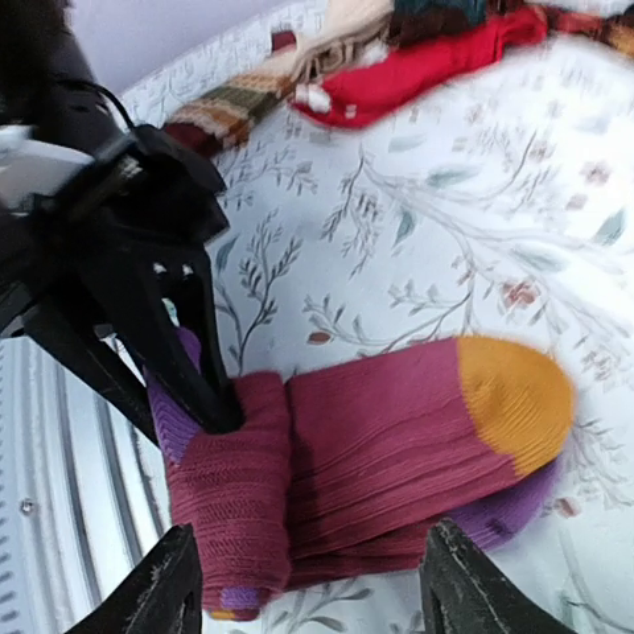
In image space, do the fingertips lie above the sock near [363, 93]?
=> No
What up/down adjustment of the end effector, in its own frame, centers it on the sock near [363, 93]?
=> Up by 10.4 cm
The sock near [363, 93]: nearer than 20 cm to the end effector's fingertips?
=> No
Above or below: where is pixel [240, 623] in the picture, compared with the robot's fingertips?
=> Below
